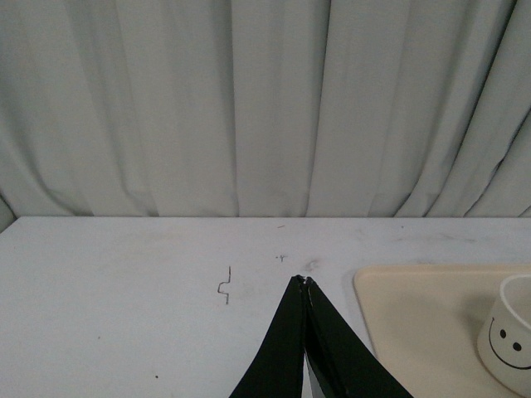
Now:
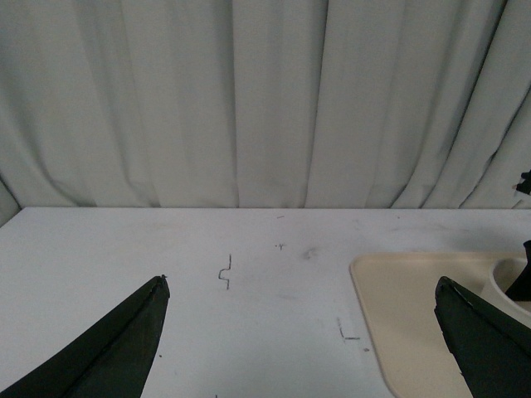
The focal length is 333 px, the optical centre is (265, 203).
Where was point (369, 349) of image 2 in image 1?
hidden
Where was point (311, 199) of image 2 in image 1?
[313, 208]
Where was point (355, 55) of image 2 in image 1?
[358, 62]
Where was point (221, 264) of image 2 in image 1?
[221, 277]
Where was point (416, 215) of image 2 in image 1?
[420, 225]
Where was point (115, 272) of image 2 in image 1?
[111, 285]
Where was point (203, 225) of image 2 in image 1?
[202, 236]
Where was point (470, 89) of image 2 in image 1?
[477, 95]
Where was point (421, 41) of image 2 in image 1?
[426, 47]
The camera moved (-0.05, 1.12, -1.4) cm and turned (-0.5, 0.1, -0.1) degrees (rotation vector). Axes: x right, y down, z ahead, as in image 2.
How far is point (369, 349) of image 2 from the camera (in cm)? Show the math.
Match in image 1: hidden, so can't triangulate
Depth by eye ≈ 35.9 cm
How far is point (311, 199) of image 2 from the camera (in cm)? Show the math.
Match in image 1: (313, 208)
Lens distortion: small
With the camera's turn undone = (313, 208) rotated by (0.5, -0.1, 0.1) degrees = (312, 205)
Parallax in y = 205 − 199 = 6 px, too small to triangulate
Depth by eye ≈ 58.6 cm
